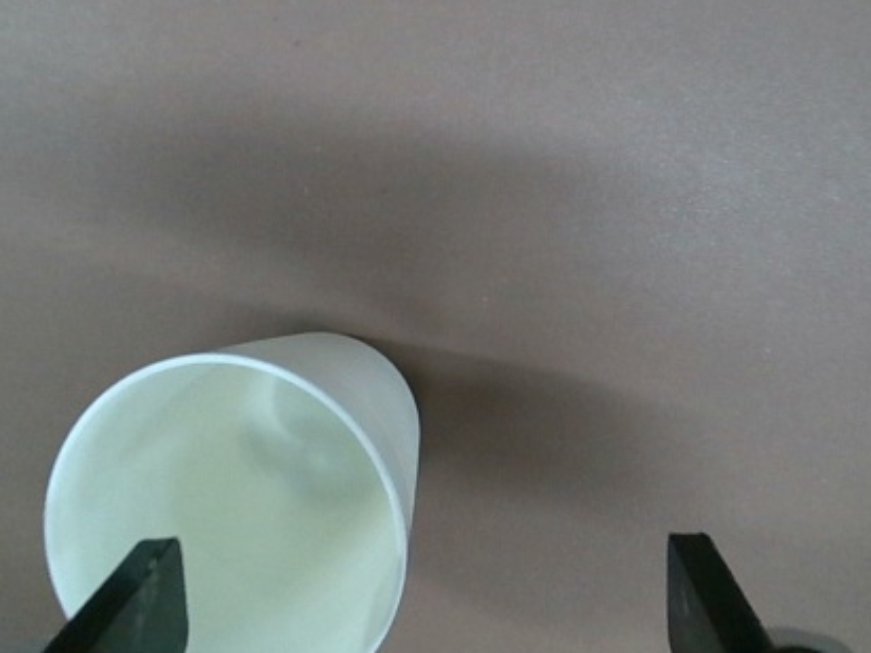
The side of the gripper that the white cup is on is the left.
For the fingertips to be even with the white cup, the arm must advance 0.08 meters.
